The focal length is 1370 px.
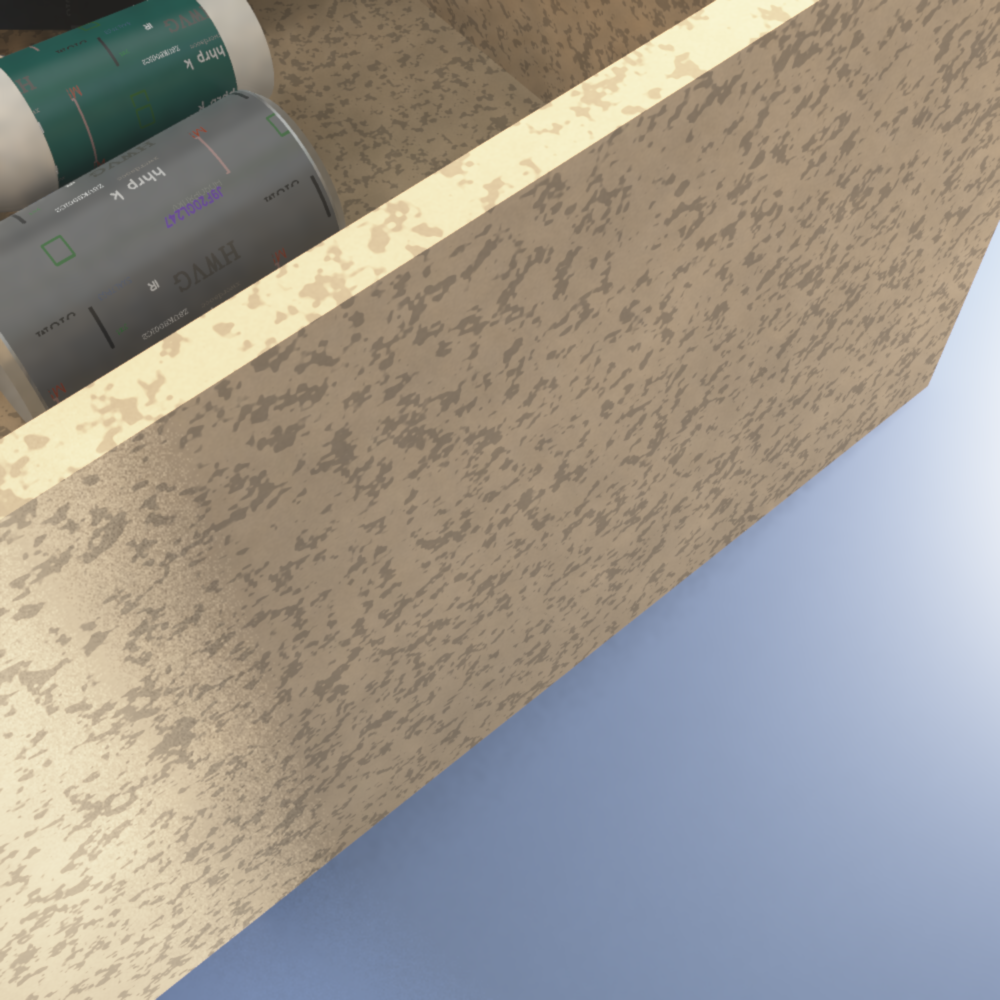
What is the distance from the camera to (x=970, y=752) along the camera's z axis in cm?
40.2

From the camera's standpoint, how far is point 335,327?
0.215 metres

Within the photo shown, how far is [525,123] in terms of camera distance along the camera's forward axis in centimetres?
23.1

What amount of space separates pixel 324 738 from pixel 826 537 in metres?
0.192

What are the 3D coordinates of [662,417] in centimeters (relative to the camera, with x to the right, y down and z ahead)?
(3.9, -2.0, 33.0)

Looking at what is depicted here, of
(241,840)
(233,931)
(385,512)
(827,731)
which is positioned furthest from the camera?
(827,731)

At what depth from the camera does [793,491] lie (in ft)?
1.470

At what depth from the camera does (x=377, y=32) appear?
56.2cm

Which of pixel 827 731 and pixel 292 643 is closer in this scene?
pixel 292 643

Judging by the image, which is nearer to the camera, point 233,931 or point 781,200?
point 781,200

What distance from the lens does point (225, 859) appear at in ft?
1.100

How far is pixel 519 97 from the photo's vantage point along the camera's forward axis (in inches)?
21.30

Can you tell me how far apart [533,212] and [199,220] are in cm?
22.8

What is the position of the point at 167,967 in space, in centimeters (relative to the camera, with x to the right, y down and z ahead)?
(-8.7, 12.3, 36.0)

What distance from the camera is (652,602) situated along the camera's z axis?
427 mm

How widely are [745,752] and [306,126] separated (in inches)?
11.65

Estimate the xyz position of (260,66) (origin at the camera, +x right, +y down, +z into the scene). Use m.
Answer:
(-0.083, -0.150, 0.475)

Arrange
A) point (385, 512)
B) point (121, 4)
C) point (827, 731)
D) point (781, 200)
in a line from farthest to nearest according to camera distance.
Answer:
point (121, 4)
point (827, 731)
point (781, 200)
point (385, 512)

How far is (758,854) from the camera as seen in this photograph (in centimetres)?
38.8

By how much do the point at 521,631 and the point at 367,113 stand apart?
26.0 centimetres

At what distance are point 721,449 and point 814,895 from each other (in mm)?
127

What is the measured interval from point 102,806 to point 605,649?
0.186 meters
